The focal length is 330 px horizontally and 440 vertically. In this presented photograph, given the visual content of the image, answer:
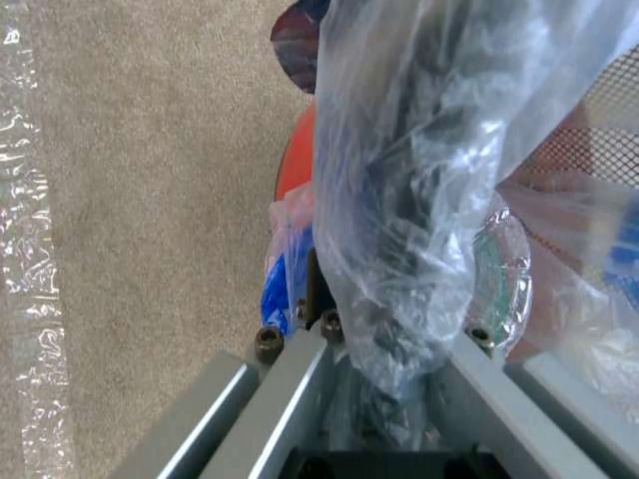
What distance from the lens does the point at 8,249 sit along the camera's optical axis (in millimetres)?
307

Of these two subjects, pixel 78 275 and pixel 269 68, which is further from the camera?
pixel 269 68

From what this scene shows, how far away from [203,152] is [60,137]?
13.5 cm

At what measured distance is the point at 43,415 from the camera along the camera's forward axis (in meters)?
0.315

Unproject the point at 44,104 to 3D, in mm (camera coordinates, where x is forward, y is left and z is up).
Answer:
(316, 271, 99)

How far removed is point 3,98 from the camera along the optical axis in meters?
0.307

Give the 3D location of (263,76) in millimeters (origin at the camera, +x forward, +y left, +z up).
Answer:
(384, 65, 144)

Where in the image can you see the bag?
[413,199]

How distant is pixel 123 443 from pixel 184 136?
253mm

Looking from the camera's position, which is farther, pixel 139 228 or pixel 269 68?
pixel 269 68

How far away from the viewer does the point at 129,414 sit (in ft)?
1.107

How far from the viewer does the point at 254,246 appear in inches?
14.87

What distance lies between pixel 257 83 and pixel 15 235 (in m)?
0.269

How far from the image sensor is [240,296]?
37.2 cm

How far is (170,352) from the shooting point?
0.350 metres

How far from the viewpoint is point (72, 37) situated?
0.324 m

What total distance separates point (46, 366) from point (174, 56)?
0.271m
